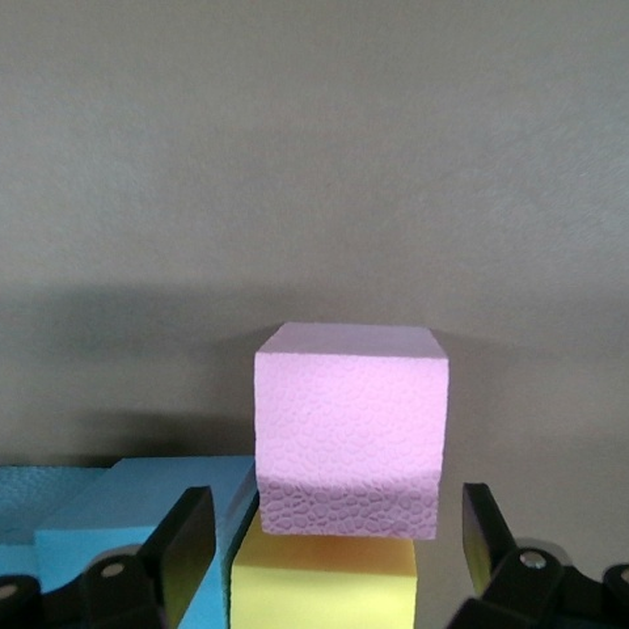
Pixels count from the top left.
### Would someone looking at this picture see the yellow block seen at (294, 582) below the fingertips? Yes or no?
Yes.

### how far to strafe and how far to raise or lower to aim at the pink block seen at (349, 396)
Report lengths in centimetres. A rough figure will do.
0 centimeters to the right, then 4 centimeters up.

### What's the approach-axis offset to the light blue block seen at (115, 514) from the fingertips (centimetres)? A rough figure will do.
1 centimeter.

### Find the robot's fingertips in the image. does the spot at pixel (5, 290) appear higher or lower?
The spot at pixel (5, 290) is higher in the image.

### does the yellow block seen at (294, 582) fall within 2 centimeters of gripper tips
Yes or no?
No.

